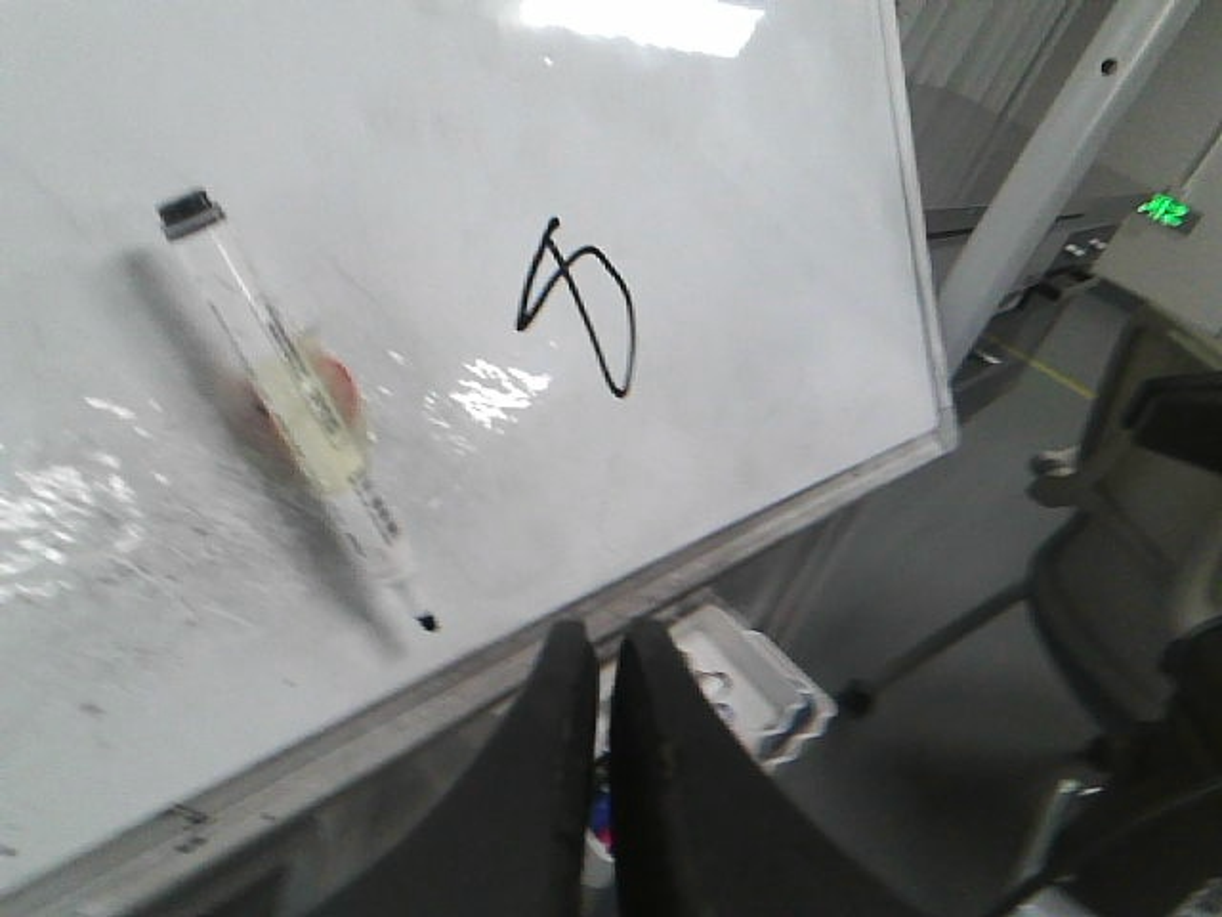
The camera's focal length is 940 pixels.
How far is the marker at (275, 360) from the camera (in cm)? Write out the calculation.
Real span ≈ 14.0 cm
Endpoints: (181, 198), (430, 629)
Span in pixels = √((430 − 181)² + (629 − 198)²) = 498 px
Depth = focal length × real span / span in pixels = 940 × 14.0 / 498 = 26.4 cm
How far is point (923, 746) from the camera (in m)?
1.782
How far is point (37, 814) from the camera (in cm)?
22.0
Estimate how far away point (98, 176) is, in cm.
24.1
